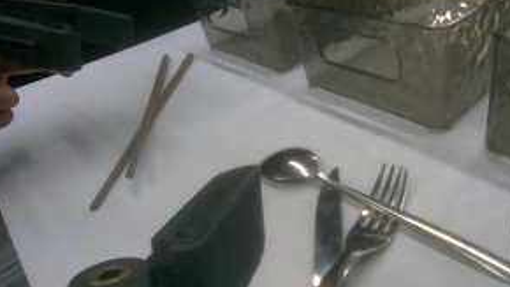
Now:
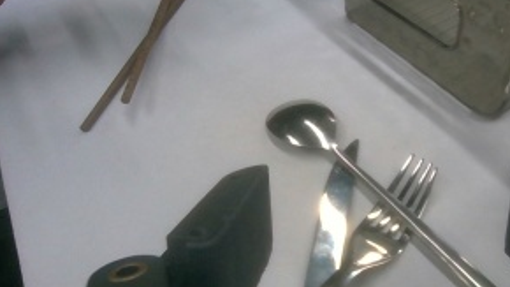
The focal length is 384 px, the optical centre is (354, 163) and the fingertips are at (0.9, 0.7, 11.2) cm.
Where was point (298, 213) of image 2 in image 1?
[294, 231]
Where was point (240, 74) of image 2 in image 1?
[226, 141]
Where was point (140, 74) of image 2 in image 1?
[138, 156]
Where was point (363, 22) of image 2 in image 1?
[324, 84]
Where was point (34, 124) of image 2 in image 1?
[43, 215]
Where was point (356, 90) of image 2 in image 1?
[328, 133]
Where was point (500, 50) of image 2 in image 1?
[434, 71]
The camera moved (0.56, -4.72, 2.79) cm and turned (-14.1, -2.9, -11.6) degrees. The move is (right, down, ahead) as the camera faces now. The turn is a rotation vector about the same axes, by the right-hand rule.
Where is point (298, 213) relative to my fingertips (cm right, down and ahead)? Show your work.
In image 1: (294, 231)
Lens distortion: small
Without the rotation = (294, 231) rotated by (14.1, 2.9, 11.6) degrees = (311, 125)
Parallax in y = 125 - 213 = -88 px
Pixels from centre = 125 - 163 = -38 px
Depth = (focal length · move down - pixels from centre · move ahead) / parallax = (384 · (-4.72) - (-38) · 2.79) / (-88) = (-1812.48 - (-106.02)) / (-88) = -1706.46 / (-88) = 19.4 cm
Right of the camera = (x - centre x) · depth / focal length = (298 - 354) · 19.4 / 384 = -2.8 cm
Down from the camera = (y - centre y) · depth / focal length = (213 - 163) · 19.4 / 384 = 2.5 cm
From the fingertips = (right, down, depth) - fingertips = (-2.8, 2.5, 19.4) - (0.9, 0.7, 11.2) = (-3.7, 1.8, 8.2) cm
Is that point where the fingertips would close? no
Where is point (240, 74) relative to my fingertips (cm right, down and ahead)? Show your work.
In image 1: (226, 141)
Lens distortion: small
Without the rotation = (226, 141) rotated by (14.1, 2.9, 11.6) degrees = (258, 20)
Parallax in y = 20 - 74 = -54 px
Pixels from centre = 20 - 163 = -143 px
Depth = (focal length · move down - pixels from centre · move ahead) / parallax = (384 · (-4.72) - (-143) · 2.79) / (-54) = (-1812.48 - (-398.97)) / (-54) = -1413.51 / (-54) = 26.2 cm
Right of the camera = (x - centre x) · depth / focal length = (240 - 354) · 26.2 / 384 = -7.8 cm
Down from the camera = (y - centre y) · depth / focal length = (74 - 163) · 26.2 / 384 = -6.1 cm
From the fingertips = (right, down, depth) - fingertips = (-7.8, -6.1, 26.2) - (0.9, 0.7, 11.2) = (-8.7, -6.8, 15.0) cm
Is that point where the fingertips would close? no
